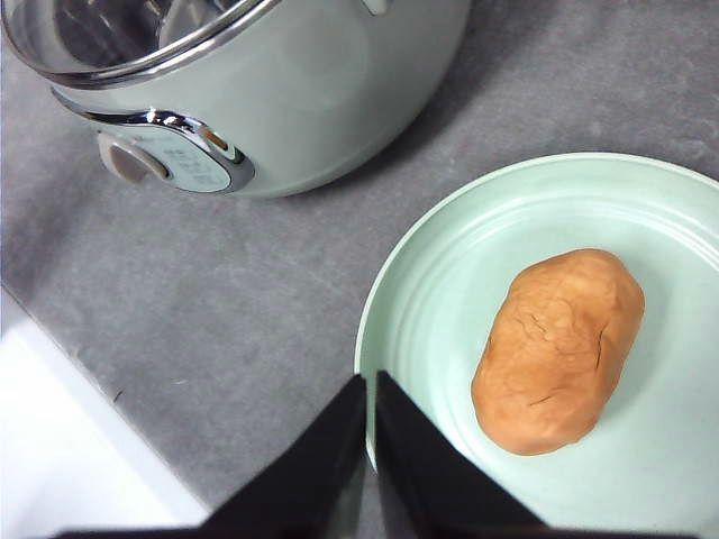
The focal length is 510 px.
Operator: depth of point (300, 474)
Answer in centimeters. Reply in plain English.
Robot: 7.9 cm or so.
Operator: I'd like to know which is nearer the camera: point (671, 385) or point (465, 47). Reply in plain English.
Robot: It looks like point (671, 385) is nearer.
Operator: What's the distance from my viewpoint to point (130, 380), in centimeters? Reply in plain English.
Robot: Close to 34.3 cm.
Operator: Please determine how far apart point (130, 380) and point (671, 385) are. Answer in centimeters. Reply in plain English.
Robot: approx 31.6 cm
Operator: What's the range from the camera to point (648, 283), in centimeters? Reply in plain English.
Robot: The camera is 23.7 cm from point (648, 283).
Operator: Looking at this photo, what's the depth of point (252, 289), in centimeters? Reply in plain English.
Robot: Close to 32.8 cm.
Operator: Estimate, in the real 3D scene, the distance from point (153, 98) to point (300, 474). Answer in centimeters. Reply in plain English.
Robot: About 20.0 cm, straight-line.
